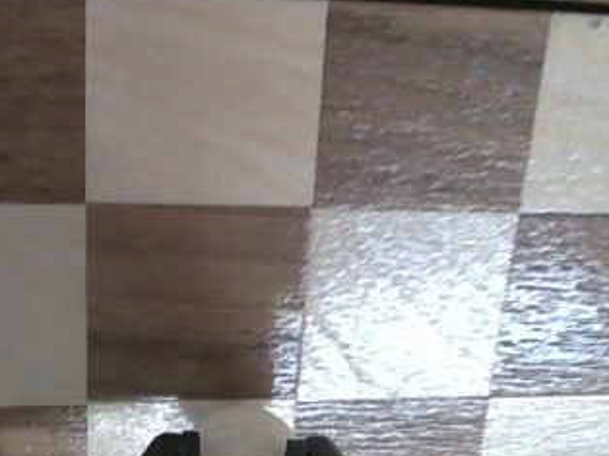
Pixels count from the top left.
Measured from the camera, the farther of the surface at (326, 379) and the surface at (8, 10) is the surface at (326, 379).
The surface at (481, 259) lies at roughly 11.3 centimetres from the camera.
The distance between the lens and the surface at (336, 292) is 11.0 centimetres.
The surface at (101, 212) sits 9.9 centimetres from the camera.
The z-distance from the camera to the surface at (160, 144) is 9.8 centimetres.
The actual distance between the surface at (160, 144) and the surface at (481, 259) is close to 5.0 centimetres.
